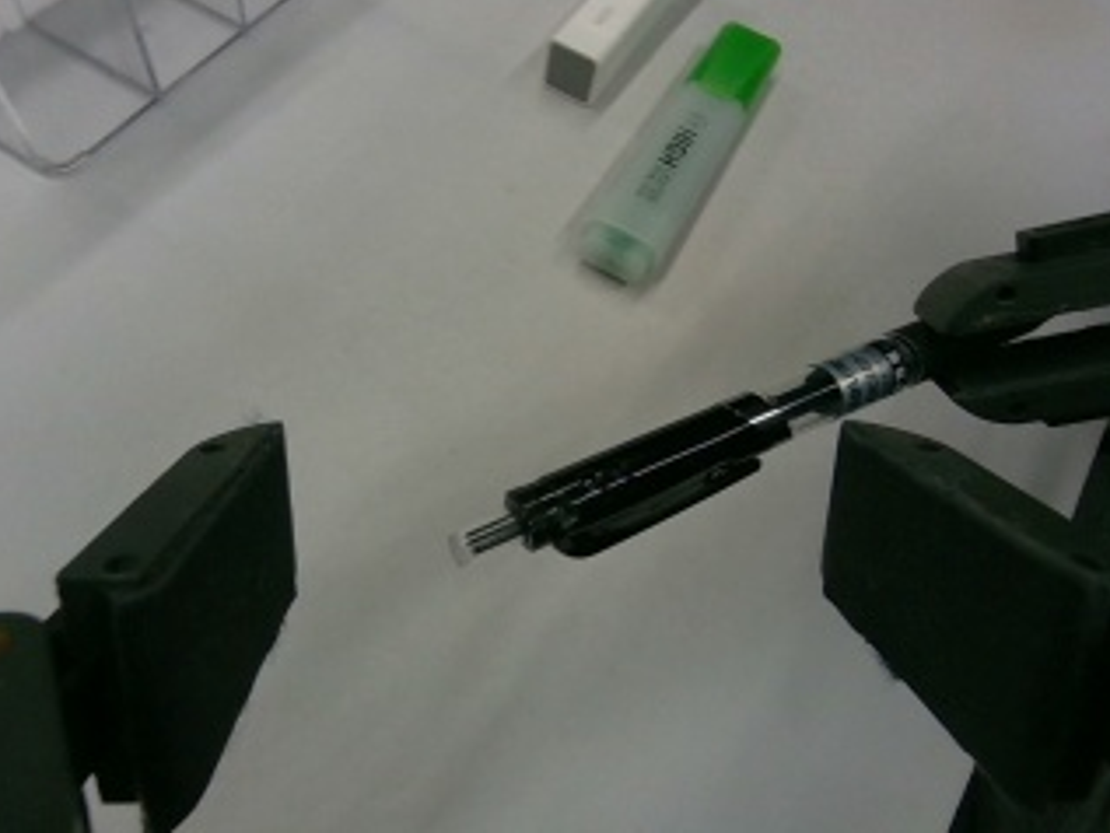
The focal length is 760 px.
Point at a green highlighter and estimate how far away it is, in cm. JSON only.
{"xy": [646, 201], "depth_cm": 22.3}
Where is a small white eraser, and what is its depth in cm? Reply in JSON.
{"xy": [600, 54], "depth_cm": 24.4}
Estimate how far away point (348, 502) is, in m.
0.188
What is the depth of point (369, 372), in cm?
20.5
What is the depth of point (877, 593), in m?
0.074
